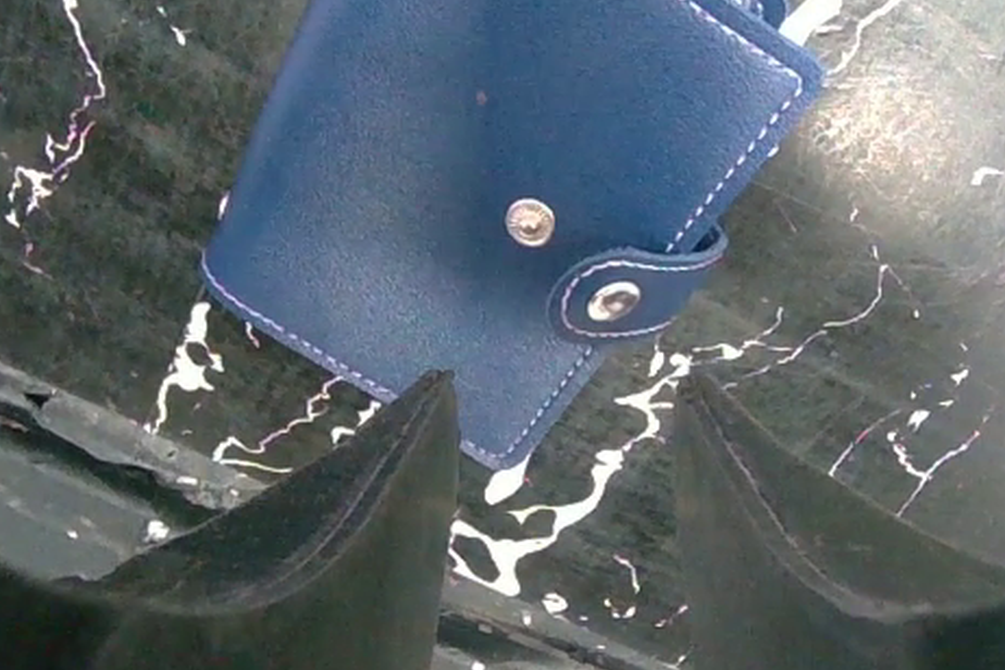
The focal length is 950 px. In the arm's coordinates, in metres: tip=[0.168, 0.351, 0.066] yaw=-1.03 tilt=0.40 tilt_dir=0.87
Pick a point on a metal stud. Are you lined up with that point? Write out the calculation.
Metal stud: pixel (529, 214)
Going straight down, the gripper lands at: (549, 286)
Gap right in the picture ≈ -0.004 m
Gap up in the picture ≈ 0.014 m
Picture right, in the arm's axes = (cos(yaw), sin(yaw)) = (cos(-1.03), sin(-1.03)) = (0.515, -0.857)
Picture up, in the arm's axes = (-sin(yaw), cos(yaw)) = (0.857, 0.515)
Move = gap right · picture right + gap up · picture up = -0.004 · (0.515, -0.857) + 0.014 · (0.857, 0.515) = (0.010, 0.011) m
New position = tip + move = (0.168, 0.351) + (0.010, 0.011) = (0.178, 0.362) m
Length of the move = √(0.010² + 0.011²) = 0.015 m
Lined up (within 0.02 m)? 0.015 < 0.02, so yes
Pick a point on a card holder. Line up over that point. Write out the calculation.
Card holder: pixel (542, 92)
Going straight down, the gripper lands at: (549, 286)
Gap right in the picture ≈ -0.001 m
Gap up in the picture ≈ 0.037 m
Picture right, in the arm's axes = (cos(yaw), sin(yaw)) = (cos(-1.03), sin(-1.03)) = (0.515, -0.857)
Picture up, in the arm's axes = (-sin(yaw), cos(yaw)) = (0.857, 0.515)
Move = gap right · picture right + gap up · picture up = -0.001 · (0.515, -0.857) + 0.037 · (0.857, 0.515) = (0.031, 0.020) m
New position = tip + move = (0.168, 0.351) + (0.031, 0.020) = (0.199, 0.371) m
Length of the move = √(0.031² + 0.020²) = 0.037 m
Already lined up (within 0.02 m)? 0.037 ≥ 0.02, so no
